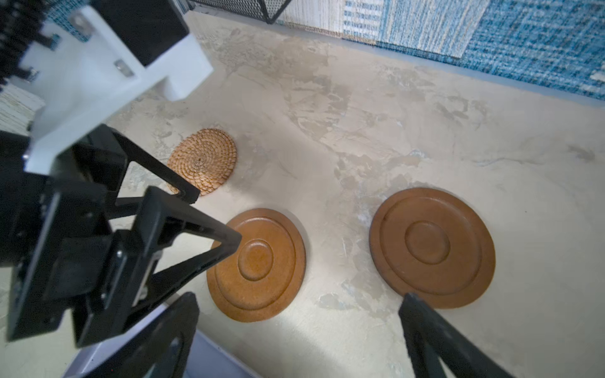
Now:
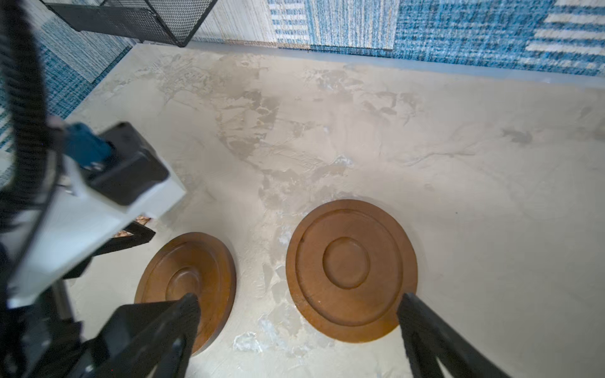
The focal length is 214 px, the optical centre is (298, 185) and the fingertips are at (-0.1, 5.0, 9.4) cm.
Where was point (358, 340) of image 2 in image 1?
[443, 306]
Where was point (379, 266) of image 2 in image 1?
[459, 248]
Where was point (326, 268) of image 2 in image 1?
[408, 245]
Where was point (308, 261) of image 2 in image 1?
[391, 238]
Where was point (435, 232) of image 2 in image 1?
[507, 226]
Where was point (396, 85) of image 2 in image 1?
[468, 92]
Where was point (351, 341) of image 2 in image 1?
[436, 307]
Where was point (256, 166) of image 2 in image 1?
[330, 147]
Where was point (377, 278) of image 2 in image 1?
[457, 258]
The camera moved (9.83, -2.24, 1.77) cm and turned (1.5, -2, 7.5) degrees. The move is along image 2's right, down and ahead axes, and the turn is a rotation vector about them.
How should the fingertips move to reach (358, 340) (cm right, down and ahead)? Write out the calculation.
Match in image 1: (443, 306)
Lens distortion: small
Corrected for the turn = (443, 306) rotated by (-1.5, 2, -7.5) degrees = (472, 295)
Shift in x = 472 − 358 = 114 px
Pixels from centre = 472 − 298 = 174 px
Depth = (focal length × move right − pixels from centre × move ahead) ÷ shift = (214 × 9.83 − 174 × 1.77) ÷ 114 = (2103.62 − 307.98) ÷ 114 = 1795.64 ÷ 114 = 15.8 cm
Right of the camera ≈ 4.4 cm
Down from the camera ≈ 10.8 cm
From the fingertips = (right, down, depth) − fingertips = (4.4, 10.8, 15.8) − (-0.1, 5.0, 9.4) = (4.5, 5.8, 6.4) cm
Would the fingertips close on that exact spot? no
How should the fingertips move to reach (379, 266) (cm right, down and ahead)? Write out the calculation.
Match in image 1: (459, 248)
Lens distortion: small
Corrected for the turn = (459, 248) rotated by (-1.5, 2, -7.5) degrees = (480, 233)
Shift in x = 480 − 379 = 101 px
Pixels from centre = 480 − 298 = 182 px
Depth = (focal length × move right − pixels from centre × move ahead) ÷ shift = (214 × 9.83 − 182 × 1.77) ÷ 101 = (2103.62 − 322.14) ÷ 101 = 1781.48 ÷ 101 = 17.6 cm
Right of the camera ≈ 6.7 cm
Down from the camera ≈ 6.2 cm
From the fingertips = (right, down, depth) − fingertips = (6.7, 6.2, 17.6) − (-0.1, 5.0, 9.4) = (6.8, 1.2, 8.2) cm
Would the fingertips close on that exact spot? no
